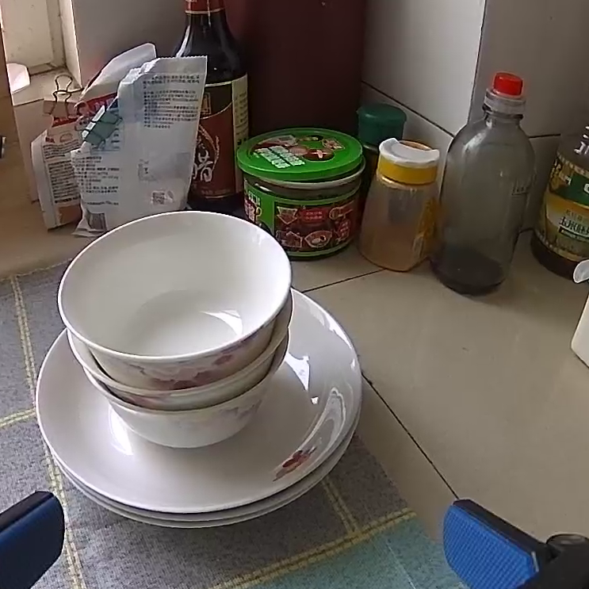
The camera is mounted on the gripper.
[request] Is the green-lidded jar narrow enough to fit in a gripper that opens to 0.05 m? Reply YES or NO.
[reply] NO
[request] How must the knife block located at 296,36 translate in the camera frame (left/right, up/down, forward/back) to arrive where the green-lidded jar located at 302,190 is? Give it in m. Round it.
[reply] right: 0.00 m, then down: 0.15 m, then back: 0.01 m
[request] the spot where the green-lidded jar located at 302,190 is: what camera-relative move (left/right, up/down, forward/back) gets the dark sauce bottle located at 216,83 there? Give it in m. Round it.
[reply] right: 0.07 m, then down: 0.10 m, then back: 0.01 m
